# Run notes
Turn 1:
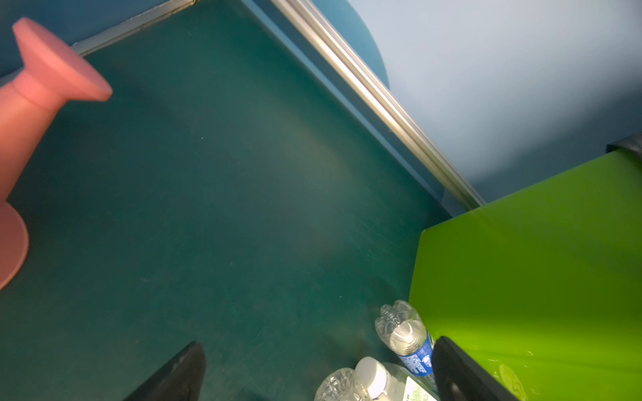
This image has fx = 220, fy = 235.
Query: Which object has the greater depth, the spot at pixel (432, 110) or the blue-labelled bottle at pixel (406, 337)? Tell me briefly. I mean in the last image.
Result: I'd go with the spot at pixel (432, 110).
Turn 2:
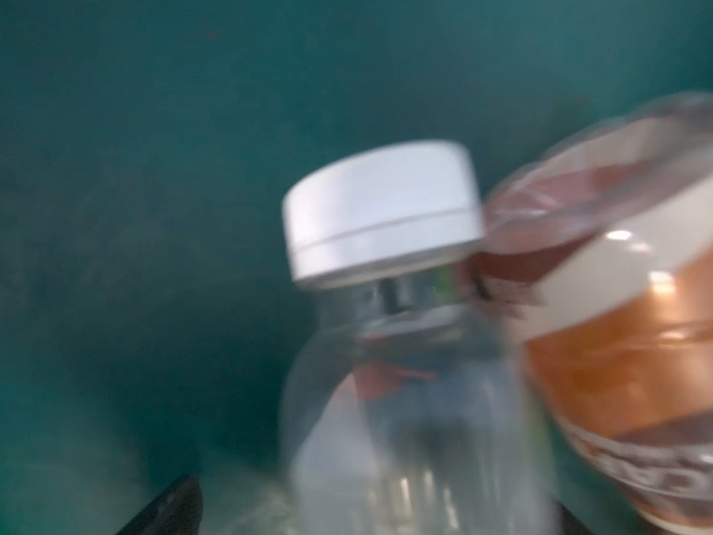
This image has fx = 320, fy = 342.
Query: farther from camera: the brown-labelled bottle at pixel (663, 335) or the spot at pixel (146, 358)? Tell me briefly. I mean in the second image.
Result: The farther one is the spot at pixel (146, 358).
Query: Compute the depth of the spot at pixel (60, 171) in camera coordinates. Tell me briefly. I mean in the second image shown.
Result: I'd estimate 92 mm.
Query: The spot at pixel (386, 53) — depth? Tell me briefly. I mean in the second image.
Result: It's about 111 mm away.
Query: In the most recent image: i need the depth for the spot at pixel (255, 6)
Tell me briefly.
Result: It's roughly 103 mm from the lens.
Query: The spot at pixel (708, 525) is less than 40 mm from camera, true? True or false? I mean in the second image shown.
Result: False.
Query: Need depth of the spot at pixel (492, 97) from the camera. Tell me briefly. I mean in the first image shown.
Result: Somewhere near 372 mm.
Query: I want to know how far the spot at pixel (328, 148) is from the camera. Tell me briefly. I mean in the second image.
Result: The spot at pixel (328, 148) sits about 107 mm away.
